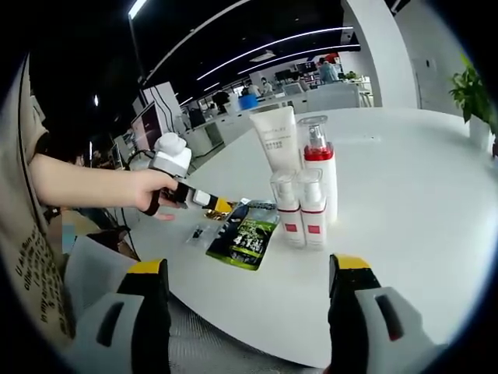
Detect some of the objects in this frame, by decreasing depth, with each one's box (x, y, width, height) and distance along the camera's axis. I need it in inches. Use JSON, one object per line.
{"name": "computer monitor", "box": [275, 69, 17, 12], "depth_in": 162.7}
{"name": "computer monitor", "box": [296, 62, 21, 11], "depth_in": 138.0}
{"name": "computer monitor", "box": [282, 83, 21, 13], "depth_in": 113.3}
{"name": "computer monitor", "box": [111, 143, 12, 26], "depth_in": 44.1}
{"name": "computer monitor", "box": [132, 102, 30, 48], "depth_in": 24.6}
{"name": "clear plastic packet", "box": [186, 224, 34, 26], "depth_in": 12.8}
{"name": "white squeeze tube", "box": [249, 107, 52, 65], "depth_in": 7.8}
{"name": "small white bottle", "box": [298, 115, 40, 109], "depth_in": 7.2}
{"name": "small white bottle", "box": [271, 170, 35, 78], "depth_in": 6.8}
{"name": "small white bottle", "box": [297, 169, 31, 80], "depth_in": 6.4}

